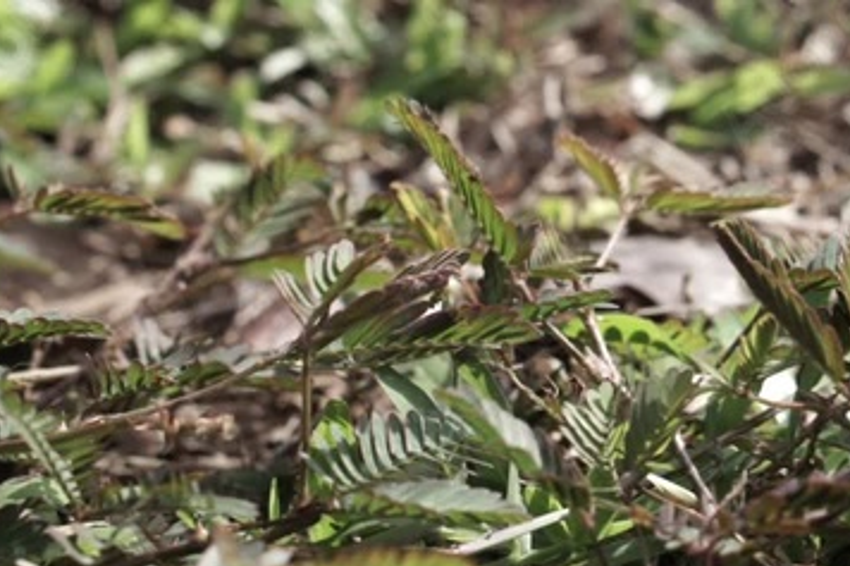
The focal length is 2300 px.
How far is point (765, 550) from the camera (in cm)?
44.5
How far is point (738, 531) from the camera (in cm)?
43.6
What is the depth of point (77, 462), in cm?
44.9
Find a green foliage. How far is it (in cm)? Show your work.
Position in the image: (462, 180)
Opposite edges: (399, 99), (519, 259)
Size in the image = √((519 − 399)² + (259 − 99)²) = 200 px
Actual size ≈ 4.3 cm
Depth = focal length × actual size / size in the image = 2300 × 4.3 / 200 = 49.5 cm
